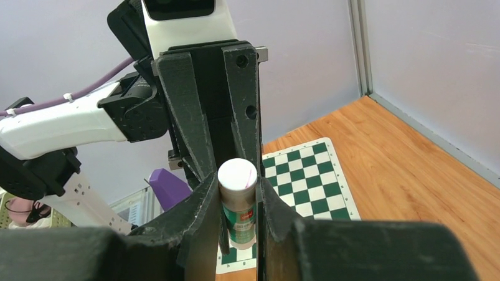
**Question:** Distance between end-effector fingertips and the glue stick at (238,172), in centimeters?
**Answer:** 1.8

